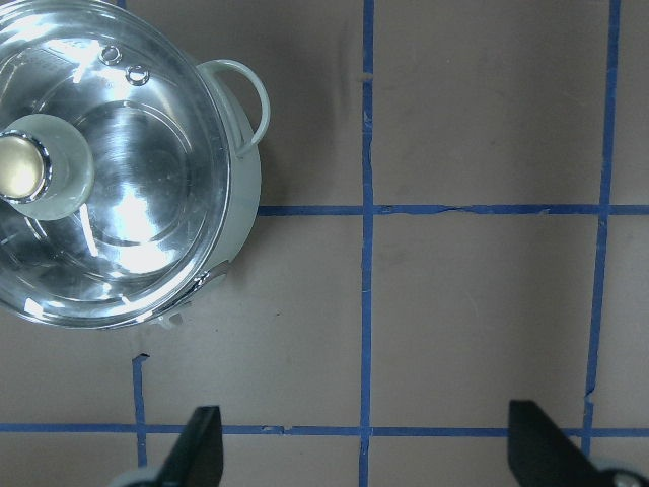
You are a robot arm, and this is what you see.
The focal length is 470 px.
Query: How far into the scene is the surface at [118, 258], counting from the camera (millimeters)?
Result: Estimated at 413 mm.
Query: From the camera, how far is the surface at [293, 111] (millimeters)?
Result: I'd say 466 mm.
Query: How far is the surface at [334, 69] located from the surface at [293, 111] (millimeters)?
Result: Best guess: 56 mm.
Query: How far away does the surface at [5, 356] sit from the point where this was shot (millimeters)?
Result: 508 mm or so.
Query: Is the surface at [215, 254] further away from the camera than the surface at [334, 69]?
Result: no
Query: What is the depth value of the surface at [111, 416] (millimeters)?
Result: I'd estimate 514 mm.
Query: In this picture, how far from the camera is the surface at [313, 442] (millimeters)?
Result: 510 mm, roughly.
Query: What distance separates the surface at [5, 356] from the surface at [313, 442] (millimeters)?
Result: Looks like 347 mm.
